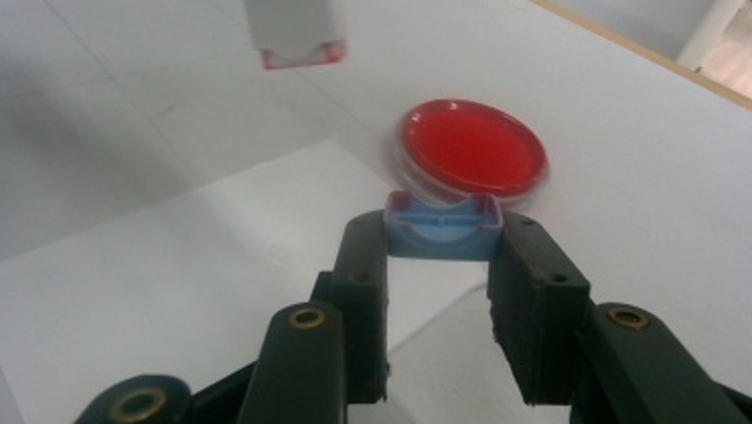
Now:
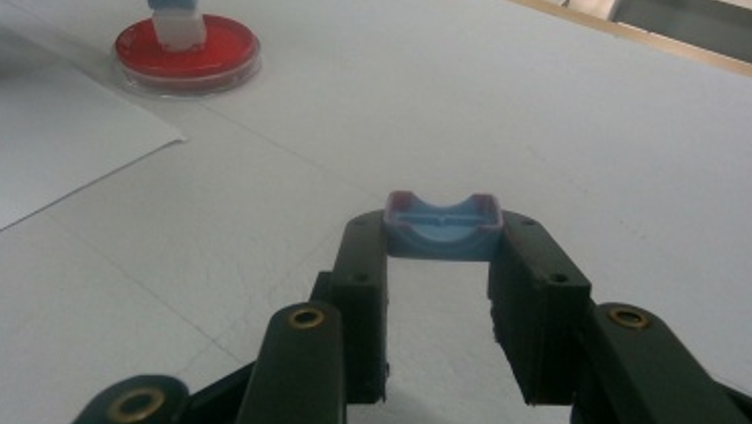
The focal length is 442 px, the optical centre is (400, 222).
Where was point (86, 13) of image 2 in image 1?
[342, 72]
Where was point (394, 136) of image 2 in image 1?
[718, 318]
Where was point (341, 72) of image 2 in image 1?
[625, 201]
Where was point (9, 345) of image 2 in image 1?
out of view
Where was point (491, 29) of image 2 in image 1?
out of view
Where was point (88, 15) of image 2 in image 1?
[344, 75]
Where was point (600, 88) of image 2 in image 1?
out of view
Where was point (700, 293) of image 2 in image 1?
out of view
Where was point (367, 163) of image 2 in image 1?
[704, 358]
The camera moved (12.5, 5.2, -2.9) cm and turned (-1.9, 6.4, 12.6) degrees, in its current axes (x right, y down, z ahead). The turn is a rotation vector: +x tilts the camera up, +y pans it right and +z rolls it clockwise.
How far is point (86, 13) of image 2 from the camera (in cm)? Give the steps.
Match in image 1: (342, 72)
Lens distortion: small
With the camera's turn undone = (342, 72) rotated by (1.9, -6.4, -12.6) degrees = (256, 74)
Parallax in x = 256 - 86 = 170 px
Pixels from centre = 256 - 400 = -144 px
Depth = (focal length * move right - pixels from centre * move ahead) / parallax = (442 * 12.5 - (-144) * (-2.9)) / 170 = (5525 - 417.6) / 170 = 5107.4 / 170 = 30.0 cm
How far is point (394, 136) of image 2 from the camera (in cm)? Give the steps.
Match in image 1: (718, 318)
Lens distortion: small
With the camera's turn undone = (718, 318) rotated by (1.9, -6.4, -12.6) degrees = (658, 236)
Parallax in x = 658 - 394 = 264 px
Pixels from centre = 658 - 400 = 258 px
Depth = (focal length * move right - pixels from centre * move ahead) / parallax = (442 * 12.5 - 258 * (-2.9)) / 264 = (5525 - (-748.2)) / 264 = 6273.2 / 264 = 23.8 cm
